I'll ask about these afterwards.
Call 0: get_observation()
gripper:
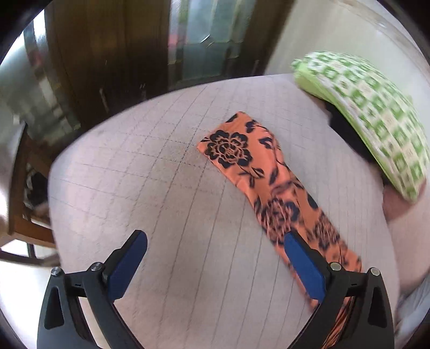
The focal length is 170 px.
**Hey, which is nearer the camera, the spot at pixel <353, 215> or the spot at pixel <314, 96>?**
the spot at pixel <353, 215>

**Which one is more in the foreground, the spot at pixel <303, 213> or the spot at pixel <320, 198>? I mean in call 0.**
the spot at pixel <303, 213>

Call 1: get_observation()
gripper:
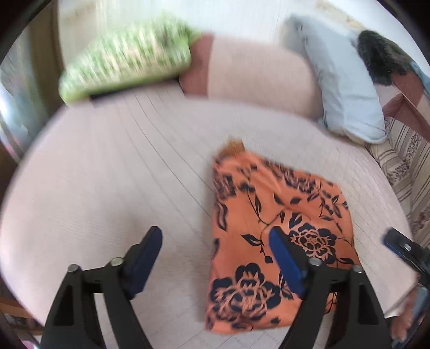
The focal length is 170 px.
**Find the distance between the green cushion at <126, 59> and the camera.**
274 mm

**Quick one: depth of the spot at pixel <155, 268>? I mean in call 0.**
176 mm

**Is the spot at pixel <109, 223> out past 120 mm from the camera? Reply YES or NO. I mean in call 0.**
YES

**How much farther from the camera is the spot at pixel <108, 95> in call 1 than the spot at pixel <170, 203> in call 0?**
161 mm

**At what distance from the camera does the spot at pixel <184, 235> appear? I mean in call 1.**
190 mm

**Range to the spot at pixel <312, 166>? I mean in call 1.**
291 mm

